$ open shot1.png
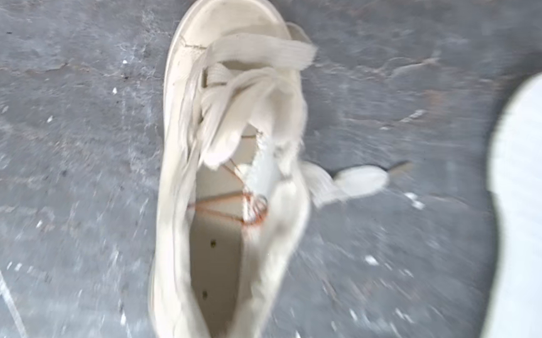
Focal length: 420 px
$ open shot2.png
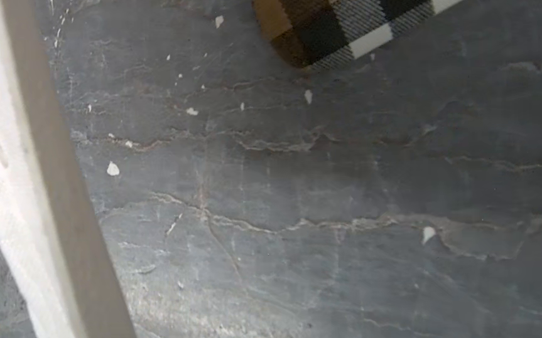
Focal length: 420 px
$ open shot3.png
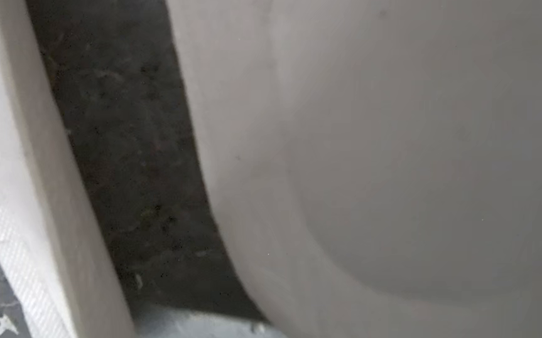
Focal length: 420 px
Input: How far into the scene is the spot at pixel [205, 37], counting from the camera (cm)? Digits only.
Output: 7.5
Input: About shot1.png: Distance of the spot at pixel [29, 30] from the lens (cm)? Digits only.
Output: 30.5
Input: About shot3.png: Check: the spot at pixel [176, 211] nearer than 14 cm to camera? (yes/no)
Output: Yes.
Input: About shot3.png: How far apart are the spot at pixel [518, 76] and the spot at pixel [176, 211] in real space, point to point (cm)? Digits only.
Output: 6.3
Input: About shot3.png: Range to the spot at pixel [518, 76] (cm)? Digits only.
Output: 7.3
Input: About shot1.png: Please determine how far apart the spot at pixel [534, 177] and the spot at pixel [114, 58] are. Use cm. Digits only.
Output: 31.9
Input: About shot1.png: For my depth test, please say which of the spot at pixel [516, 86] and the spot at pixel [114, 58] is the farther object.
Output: spot at pixel [516, 86]
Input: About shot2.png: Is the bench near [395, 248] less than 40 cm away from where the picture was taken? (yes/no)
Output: Yes.
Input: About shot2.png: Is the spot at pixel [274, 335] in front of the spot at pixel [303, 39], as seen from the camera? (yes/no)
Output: No.
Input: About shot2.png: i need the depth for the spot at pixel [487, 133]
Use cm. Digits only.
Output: 23.1
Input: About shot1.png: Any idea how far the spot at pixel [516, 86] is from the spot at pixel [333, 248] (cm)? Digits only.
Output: 18.3
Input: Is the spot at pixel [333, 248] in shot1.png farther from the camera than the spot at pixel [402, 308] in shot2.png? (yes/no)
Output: Yes.
